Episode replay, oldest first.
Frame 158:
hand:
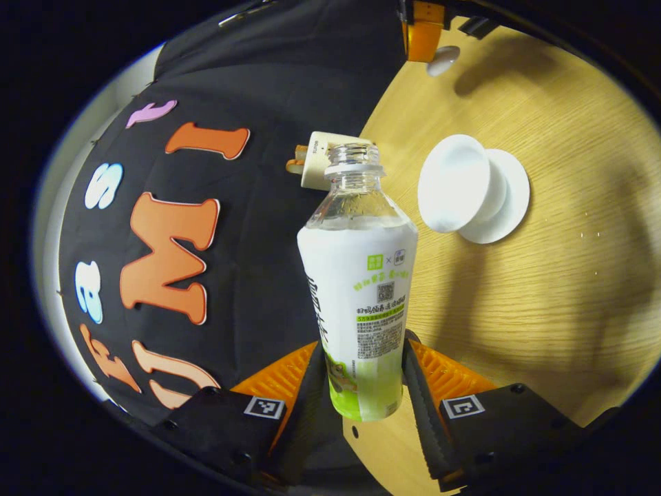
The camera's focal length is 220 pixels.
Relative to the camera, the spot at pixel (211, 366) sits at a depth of 478 millimetres.
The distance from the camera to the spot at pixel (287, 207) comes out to 628 millimetres.
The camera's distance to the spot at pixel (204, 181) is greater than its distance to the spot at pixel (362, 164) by 465 millimetres.
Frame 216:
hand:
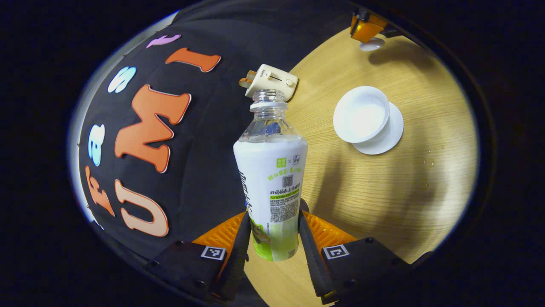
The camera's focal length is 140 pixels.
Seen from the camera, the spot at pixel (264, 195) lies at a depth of 101 millimetres.
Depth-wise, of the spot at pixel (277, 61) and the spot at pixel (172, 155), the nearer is the spot at pixel (172, 155).
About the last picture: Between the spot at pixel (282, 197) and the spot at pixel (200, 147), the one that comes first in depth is the spot at pixel (282, 197).
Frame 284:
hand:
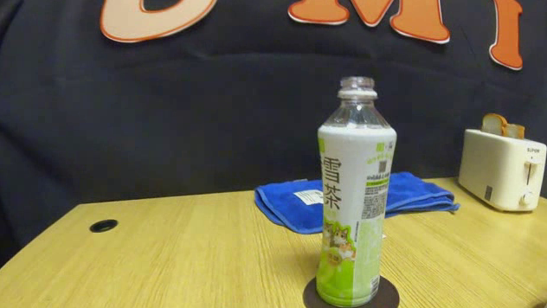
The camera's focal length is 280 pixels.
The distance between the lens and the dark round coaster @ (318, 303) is 232 millimetres.
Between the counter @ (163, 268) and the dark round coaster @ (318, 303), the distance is 200 millimetres.
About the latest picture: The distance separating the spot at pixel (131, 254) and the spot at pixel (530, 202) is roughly 784 millimetres.
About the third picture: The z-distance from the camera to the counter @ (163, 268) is 303 millimetres.
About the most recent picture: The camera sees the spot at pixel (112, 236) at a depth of 392 millimetres.
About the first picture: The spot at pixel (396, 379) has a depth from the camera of 121 millimetres.
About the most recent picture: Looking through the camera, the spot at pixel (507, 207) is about 433 millimetres away.
